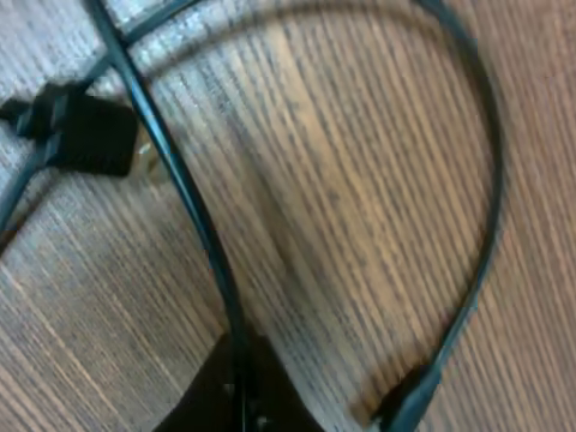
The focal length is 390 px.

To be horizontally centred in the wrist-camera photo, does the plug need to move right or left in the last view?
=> left
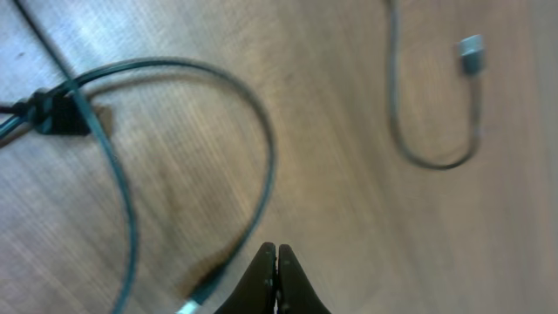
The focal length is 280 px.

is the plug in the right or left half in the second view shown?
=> right
